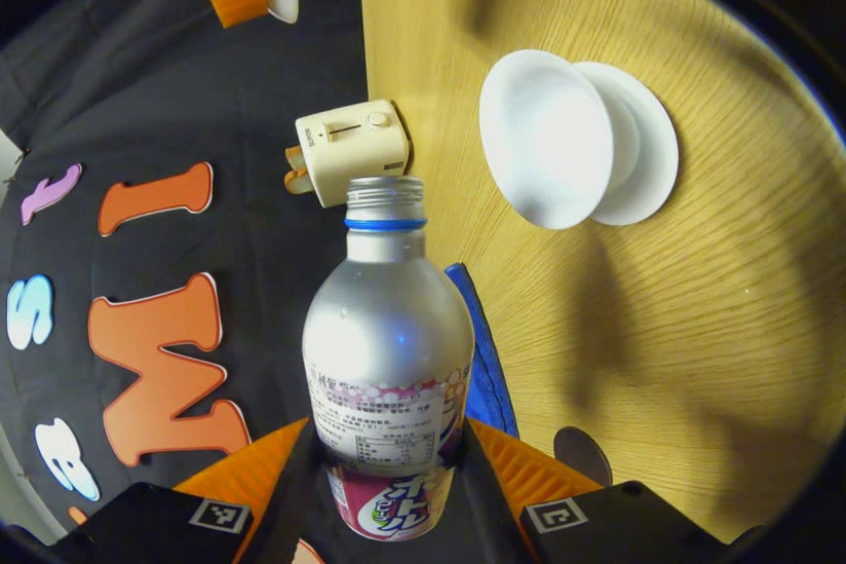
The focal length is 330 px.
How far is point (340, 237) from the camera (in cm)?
56.7
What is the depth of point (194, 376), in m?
0.459
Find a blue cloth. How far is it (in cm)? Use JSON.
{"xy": [489, 407], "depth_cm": 35.1}
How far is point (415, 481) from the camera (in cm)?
10.4
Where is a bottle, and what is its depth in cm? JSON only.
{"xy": [388, 325], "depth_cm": 9.1}
